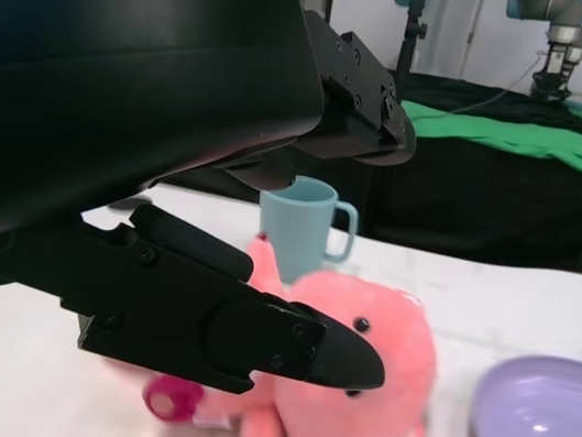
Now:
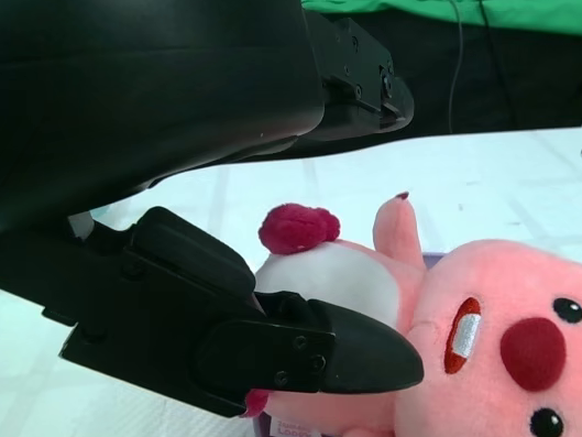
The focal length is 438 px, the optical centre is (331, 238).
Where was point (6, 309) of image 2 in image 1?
hidden
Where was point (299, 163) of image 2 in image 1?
[468, 264]
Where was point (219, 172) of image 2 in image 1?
[406, 253]
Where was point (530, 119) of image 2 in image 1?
out of view
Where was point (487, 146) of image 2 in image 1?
out of view
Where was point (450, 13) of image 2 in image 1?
out of view
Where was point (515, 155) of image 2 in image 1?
out of view
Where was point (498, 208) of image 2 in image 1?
out of view
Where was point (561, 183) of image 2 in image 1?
out of view
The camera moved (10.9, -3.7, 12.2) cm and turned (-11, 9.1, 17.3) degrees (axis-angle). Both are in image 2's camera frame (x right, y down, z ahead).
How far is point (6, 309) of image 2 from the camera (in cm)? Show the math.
Match in image 1: hidden, so can't triangulate
Depth by eye ≈ 29.0 cm
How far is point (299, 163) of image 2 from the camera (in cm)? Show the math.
Match in image 1: (468, 264)
Lens distortion: small
Without the rotation = (468, 264) rotated by (11, -9.1, -17.3) degrees = (386, 150)
Disparity in x = 386 − 299 = 87 px
Pixels from centre = 386 − 331 = 55 px
Depth = (focal length × move right − pixels from centre × move ahead) ÷ disparity = (438 × 10.9 − 55 × 12.2) ÷ 87 = (4774.2 − 671) ÷ 87 = 4103.2 ÷ 87 = 47.2 cm
